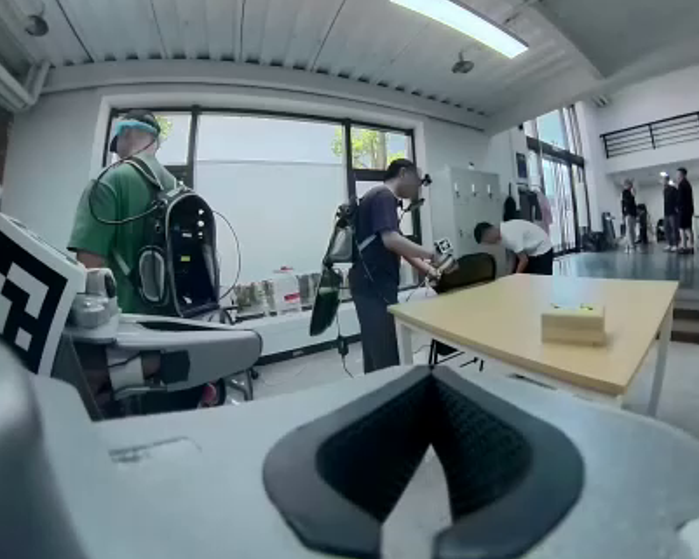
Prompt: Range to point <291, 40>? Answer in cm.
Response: Roughly 177.0cm.

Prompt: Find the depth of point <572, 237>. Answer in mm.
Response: Roughly 3822mm.

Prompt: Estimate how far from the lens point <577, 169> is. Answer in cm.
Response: Roughly 349.8cm.

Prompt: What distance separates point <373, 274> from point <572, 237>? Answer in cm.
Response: Roughly 483.5cm.

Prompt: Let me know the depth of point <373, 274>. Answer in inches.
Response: Roughly 54.0in.

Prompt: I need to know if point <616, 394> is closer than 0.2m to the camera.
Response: No.

